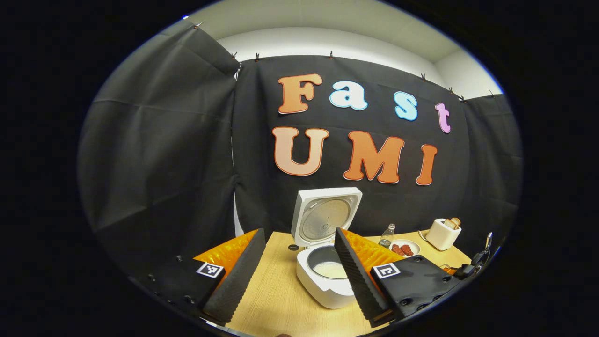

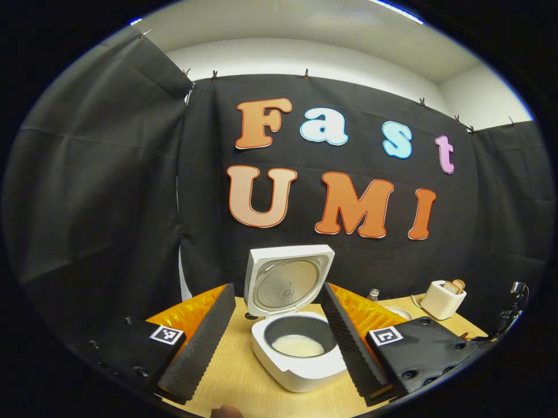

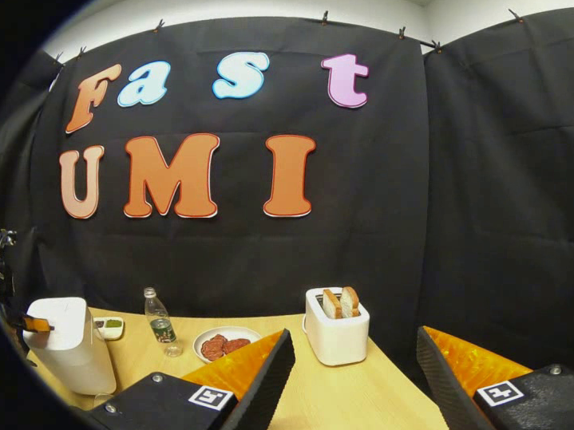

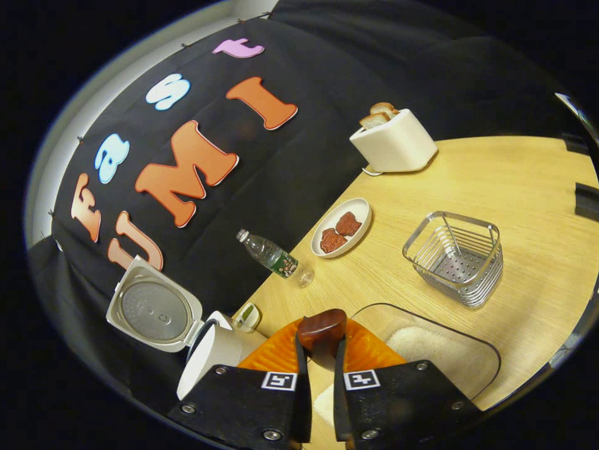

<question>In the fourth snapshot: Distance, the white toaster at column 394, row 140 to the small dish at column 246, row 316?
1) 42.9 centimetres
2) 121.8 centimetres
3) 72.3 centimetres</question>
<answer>3</answer>
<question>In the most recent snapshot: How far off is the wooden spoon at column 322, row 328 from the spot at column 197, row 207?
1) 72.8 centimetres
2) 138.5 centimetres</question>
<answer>1</answer>
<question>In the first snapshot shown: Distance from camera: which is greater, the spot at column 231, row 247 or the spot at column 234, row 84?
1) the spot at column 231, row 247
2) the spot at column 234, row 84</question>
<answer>2</answer>
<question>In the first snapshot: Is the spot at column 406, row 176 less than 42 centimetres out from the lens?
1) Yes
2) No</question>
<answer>2</answer>
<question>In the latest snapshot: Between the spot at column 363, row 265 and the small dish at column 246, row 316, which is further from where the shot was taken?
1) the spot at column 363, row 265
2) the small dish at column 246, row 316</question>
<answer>2</answer>
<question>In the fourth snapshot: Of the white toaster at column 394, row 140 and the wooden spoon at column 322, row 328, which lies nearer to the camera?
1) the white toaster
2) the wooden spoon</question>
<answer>2</answer>
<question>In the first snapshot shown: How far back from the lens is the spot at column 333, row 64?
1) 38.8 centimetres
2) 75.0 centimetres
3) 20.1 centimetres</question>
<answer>2</answer>
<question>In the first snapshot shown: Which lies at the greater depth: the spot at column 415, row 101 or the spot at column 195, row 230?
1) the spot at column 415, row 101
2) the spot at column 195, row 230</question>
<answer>1</answer>
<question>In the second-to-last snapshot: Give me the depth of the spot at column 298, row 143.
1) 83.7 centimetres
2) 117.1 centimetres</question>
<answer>1</answer>
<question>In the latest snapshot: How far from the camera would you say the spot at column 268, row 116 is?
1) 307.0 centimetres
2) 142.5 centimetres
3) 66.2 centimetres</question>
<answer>3</answer>
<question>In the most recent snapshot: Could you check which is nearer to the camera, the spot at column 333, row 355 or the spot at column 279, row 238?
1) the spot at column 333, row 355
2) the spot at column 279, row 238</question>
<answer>1</answer>
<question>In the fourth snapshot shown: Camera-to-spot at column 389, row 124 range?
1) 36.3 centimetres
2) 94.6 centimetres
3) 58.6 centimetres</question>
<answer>1</answer>
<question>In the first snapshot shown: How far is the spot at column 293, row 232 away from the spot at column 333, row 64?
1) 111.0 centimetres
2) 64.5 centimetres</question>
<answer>1</answer>
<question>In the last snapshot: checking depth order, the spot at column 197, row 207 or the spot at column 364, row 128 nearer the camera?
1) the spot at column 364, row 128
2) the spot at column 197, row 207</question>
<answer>1</answer>
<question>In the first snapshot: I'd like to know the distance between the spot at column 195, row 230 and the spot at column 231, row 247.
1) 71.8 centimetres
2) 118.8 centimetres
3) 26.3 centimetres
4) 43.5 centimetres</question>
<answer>1</answer>
